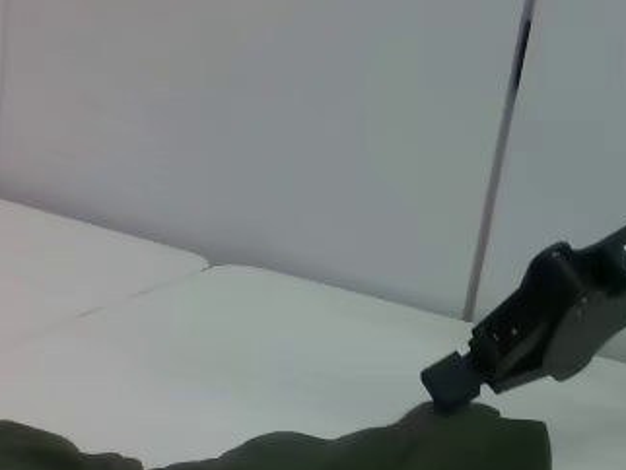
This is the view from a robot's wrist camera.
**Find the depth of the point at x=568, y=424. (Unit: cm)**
63.8 cm

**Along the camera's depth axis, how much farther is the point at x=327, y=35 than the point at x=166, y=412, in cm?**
25.0 cm

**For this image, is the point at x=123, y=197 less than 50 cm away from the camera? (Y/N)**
N

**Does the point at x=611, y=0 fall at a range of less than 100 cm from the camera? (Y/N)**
Y

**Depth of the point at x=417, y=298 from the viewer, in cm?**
82.6 cm

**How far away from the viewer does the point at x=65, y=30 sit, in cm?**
90.4 cm

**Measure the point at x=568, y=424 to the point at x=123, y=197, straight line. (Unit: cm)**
41.2 cm

